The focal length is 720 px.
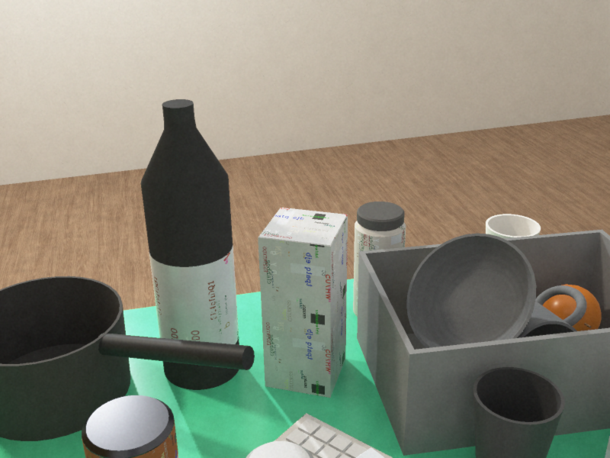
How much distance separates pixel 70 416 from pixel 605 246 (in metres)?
0.63

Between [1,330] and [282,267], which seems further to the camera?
[1,330]

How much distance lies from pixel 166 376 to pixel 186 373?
0.04 metres

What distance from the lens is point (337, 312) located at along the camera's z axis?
0.76 metres

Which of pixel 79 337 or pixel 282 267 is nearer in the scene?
pixel 282 267

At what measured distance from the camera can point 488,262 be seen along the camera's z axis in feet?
2.48

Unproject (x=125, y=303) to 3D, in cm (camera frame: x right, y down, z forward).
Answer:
(-64.9, 26.9, 259.6)

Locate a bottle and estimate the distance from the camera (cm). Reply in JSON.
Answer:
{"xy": [191, 244], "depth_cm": 71.3}

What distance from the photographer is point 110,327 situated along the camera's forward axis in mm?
734

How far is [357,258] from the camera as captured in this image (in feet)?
2.87

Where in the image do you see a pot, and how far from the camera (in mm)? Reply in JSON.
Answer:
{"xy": [83, 372], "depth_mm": 712}

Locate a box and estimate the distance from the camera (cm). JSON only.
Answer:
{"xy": [303, 299], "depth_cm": 73.0}

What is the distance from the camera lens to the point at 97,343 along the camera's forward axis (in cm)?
71.6

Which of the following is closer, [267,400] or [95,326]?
[267,400]

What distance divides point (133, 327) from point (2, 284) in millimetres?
2053

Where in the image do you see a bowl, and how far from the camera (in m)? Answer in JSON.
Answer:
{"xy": [471, 292], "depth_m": 0.760}

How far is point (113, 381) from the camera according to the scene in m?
0.75

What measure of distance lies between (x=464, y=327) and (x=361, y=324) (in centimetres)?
14.0

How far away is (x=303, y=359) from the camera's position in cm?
76.3

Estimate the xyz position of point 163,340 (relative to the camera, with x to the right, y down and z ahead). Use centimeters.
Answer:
(-13.6, 10.7, 68.9)

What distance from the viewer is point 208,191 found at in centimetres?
69.8
